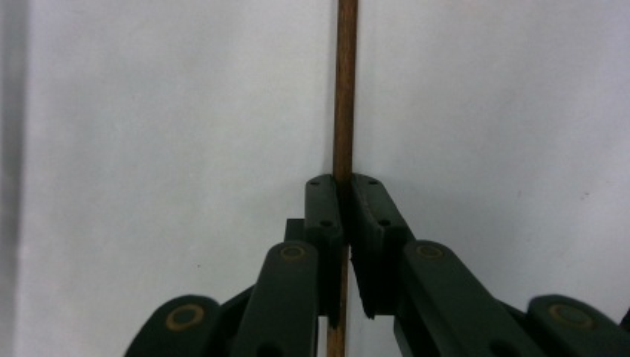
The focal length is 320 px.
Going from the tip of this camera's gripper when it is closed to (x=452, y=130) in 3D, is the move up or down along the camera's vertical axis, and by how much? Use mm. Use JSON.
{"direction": "up", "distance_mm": 23}

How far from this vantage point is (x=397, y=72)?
9.7cm

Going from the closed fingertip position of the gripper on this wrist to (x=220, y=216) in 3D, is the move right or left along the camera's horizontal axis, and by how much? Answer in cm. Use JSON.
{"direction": "left", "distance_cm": 4.2}

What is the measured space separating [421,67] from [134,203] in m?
0.103

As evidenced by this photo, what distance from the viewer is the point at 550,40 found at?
9.4cm

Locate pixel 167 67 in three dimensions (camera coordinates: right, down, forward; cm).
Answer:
(-4.5, -3.4, 9.9)

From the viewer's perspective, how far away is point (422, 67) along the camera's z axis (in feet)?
0.318

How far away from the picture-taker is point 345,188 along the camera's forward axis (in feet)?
0.310

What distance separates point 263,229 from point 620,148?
118 mm

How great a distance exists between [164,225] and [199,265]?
19mm

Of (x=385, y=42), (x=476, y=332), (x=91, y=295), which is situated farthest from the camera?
(x=91, y=295)

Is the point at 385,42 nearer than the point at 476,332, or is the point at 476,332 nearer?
the point at 476,332

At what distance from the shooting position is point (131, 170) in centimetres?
10.7

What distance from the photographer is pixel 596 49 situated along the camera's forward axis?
0.095m

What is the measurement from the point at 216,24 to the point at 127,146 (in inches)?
1.91

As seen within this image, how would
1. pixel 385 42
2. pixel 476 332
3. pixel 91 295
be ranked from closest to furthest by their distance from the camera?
pixel 476 332, pixel 385 42, pixel 91 295

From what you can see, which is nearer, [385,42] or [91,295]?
[385,42]

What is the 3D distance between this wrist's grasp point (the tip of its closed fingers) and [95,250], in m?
0.089

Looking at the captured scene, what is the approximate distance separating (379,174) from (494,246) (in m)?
0.048

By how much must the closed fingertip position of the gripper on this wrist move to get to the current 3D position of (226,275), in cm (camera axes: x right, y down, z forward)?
(-4.1, 2.7, 0.1)

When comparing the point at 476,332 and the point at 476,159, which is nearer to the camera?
the point at 476,332

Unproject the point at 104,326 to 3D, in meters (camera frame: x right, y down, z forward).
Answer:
(-0.080, 0.056, 0.121)

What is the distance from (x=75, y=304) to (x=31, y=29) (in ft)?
0.310

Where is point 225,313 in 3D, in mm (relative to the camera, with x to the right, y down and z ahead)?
(-17, 25, 60)

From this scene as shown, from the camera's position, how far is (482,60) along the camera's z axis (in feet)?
0.316

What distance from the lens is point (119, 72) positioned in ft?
0.325

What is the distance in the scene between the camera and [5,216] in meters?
0.111
